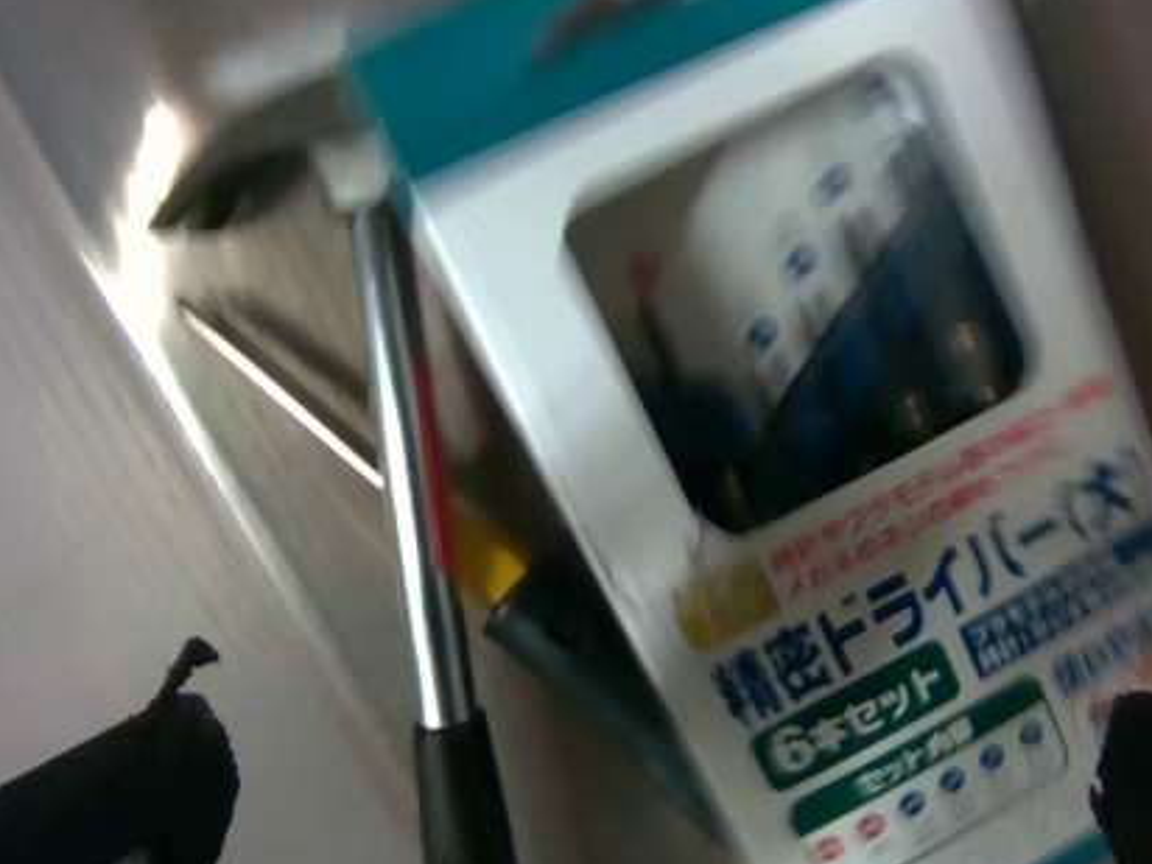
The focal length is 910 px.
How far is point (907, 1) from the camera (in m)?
0.102
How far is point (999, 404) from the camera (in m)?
0.117
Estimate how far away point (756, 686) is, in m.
0.118
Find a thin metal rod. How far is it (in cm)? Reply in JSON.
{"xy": [415, 471], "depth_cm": 14.3}
